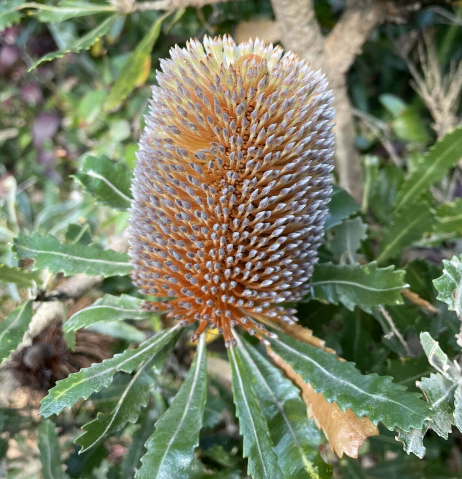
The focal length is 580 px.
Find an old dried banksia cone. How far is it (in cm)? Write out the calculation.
Position in the image: (230, 185)
Edge pixels: (225, 343), (249, 41)
Size in the image = √((249 − 225)² + (343 − 41)²) = 303 px
Physical size ≈ 11.5 cm
Depth = focal length × physical size / size in the image = 580 × 11.5 / 303 = 22.0 cm
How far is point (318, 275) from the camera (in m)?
0.259
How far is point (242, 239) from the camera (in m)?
0.224
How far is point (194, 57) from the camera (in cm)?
21.4
